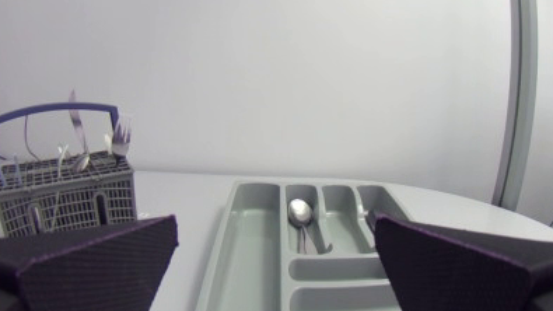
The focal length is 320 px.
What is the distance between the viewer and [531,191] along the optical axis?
839 millimetres

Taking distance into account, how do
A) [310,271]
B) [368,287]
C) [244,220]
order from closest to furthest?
[368,287], [310,271], [244,220]

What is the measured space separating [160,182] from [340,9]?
2.015 feet

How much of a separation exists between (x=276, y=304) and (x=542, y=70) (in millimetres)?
1056

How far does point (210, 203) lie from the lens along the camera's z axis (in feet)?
2.044

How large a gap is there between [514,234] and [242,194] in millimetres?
528

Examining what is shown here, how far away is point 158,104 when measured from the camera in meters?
0.781

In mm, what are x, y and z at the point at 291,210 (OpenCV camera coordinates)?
(27, 96, 547)

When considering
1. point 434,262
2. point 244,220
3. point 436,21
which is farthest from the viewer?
point 436,21

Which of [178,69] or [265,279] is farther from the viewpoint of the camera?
[178,69]

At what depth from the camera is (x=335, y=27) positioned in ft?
2.423

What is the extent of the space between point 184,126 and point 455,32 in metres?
0.785

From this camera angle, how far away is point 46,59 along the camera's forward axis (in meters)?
0.739

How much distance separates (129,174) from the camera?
0.415m

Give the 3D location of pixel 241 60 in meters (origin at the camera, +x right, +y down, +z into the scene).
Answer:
(-0.087, -0.232, 0.758)

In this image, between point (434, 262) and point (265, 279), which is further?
point (265, 279)

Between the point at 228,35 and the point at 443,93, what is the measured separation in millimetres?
591

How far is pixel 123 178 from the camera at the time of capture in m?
0.411

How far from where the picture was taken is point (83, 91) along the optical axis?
2.519 feet

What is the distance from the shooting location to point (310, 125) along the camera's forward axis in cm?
80.0

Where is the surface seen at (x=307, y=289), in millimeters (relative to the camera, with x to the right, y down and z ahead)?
(32, 141, 315)

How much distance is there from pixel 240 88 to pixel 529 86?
0.692 meters
